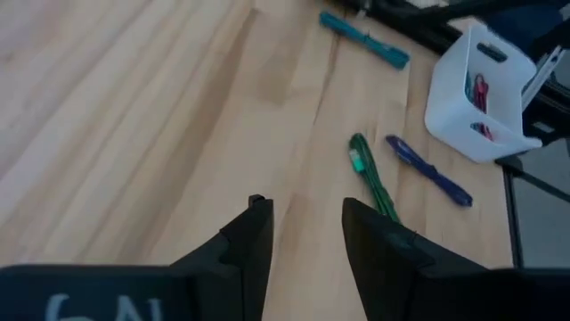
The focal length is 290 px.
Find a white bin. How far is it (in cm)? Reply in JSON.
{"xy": [451, 112], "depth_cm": 41.0}
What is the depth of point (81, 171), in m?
0.272
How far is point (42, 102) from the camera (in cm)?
28.4
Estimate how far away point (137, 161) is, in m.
0.293
